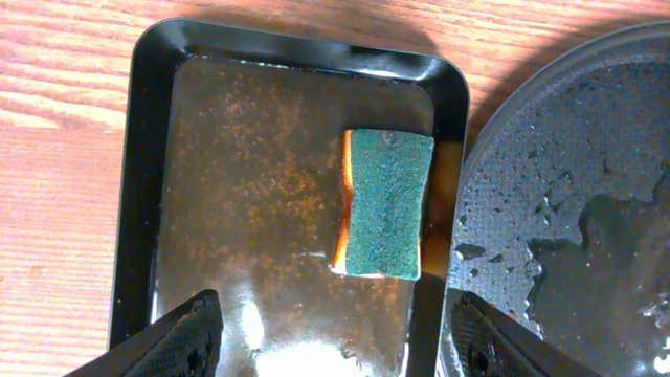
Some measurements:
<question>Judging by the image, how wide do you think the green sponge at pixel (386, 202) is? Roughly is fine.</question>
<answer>Roughly 5 cm.</answer>
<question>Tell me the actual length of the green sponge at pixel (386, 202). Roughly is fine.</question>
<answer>Around 9 cm long.</answer>
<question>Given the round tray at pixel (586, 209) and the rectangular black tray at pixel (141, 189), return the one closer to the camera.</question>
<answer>The rectangular black tray is nearer the lens.</answer>
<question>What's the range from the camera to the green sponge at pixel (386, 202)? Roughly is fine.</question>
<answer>I'd estimate 20 cm.</answer>
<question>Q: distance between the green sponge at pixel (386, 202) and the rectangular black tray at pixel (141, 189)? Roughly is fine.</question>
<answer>Approximately 14 cm.</answer>
